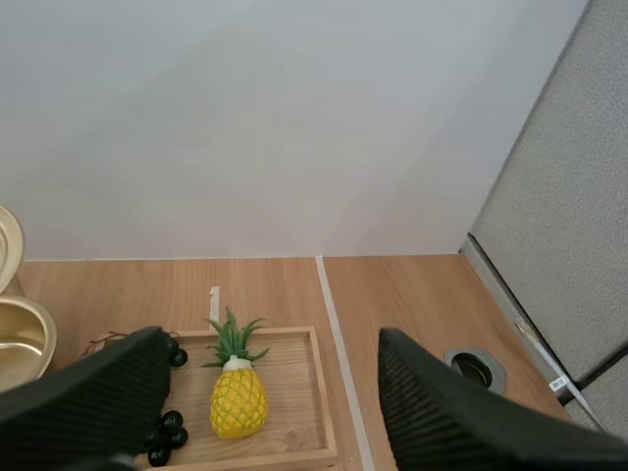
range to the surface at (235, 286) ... 563 mm.
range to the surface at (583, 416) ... 462 mm.
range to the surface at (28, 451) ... 63 mm.
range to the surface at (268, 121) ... 457 mm.
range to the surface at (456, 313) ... 574 mm.
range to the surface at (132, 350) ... 94 mm.
